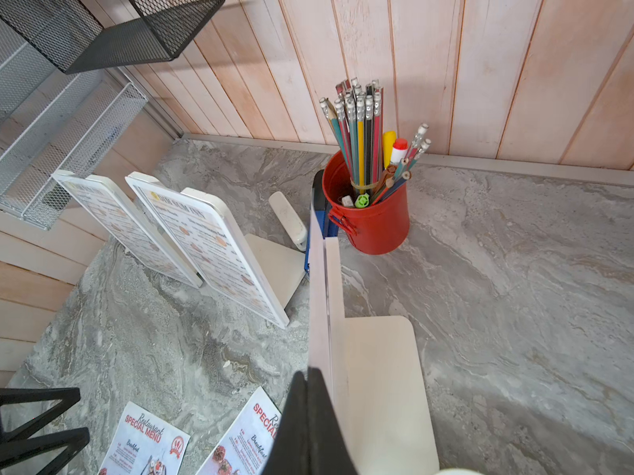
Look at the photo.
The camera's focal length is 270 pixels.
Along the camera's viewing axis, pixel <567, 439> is 24.8 centimeters out.
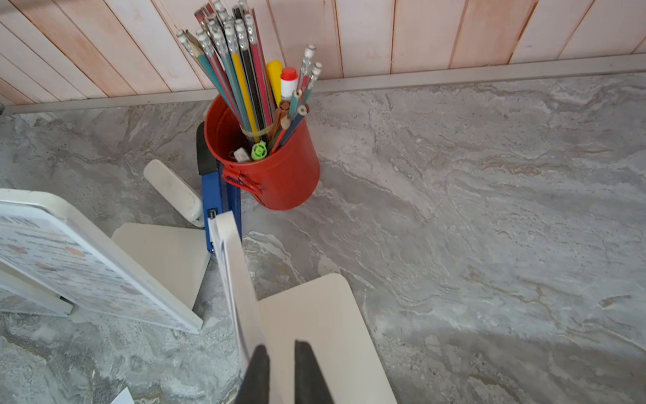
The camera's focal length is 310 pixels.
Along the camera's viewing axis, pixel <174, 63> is 43.1 centimeters out.
